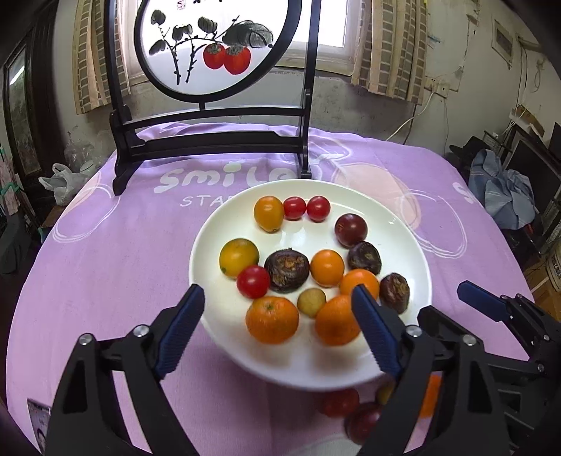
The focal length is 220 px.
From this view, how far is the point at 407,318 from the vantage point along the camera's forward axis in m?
0.175

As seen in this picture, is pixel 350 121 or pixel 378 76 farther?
pixel 350 121

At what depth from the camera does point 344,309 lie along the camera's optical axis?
154 mm

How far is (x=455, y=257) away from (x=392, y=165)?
228 mm

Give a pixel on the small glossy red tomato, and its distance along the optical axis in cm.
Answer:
(252,281), 17.7 cm

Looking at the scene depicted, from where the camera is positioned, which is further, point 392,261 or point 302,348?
point 392,261

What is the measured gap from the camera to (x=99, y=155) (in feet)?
2.884

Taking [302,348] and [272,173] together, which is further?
[272,173]

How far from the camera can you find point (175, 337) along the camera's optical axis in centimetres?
7.3

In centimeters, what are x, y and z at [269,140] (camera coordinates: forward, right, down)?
(35.0, -1.3, -15.6)

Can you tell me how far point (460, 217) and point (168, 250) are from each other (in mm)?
483

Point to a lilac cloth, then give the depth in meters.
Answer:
[105, 252], 0.222 meters

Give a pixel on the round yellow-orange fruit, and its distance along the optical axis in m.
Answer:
(238, 255), 0.195 m

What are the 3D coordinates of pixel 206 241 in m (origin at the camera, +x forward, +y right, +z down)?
(0.221, -0.075, 0.011)

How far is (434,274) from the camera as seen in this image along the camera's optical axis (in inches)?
8.92

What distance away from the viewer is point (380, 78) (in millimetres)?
560

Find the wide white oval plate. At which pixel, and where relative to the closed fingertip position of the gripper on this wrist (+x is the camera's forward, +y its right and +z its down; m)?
(413,246), offset (0.095, 0.167, -0.016)

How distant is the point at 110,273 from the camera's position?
0.205 metres

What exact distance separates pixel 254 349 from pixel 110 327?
160mm

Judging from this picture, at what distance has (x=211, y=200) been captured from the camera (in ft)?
0.970

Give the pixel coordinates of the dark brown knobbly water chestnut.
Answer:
(287, 269)

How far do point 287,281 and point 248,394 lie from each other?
11.0cm
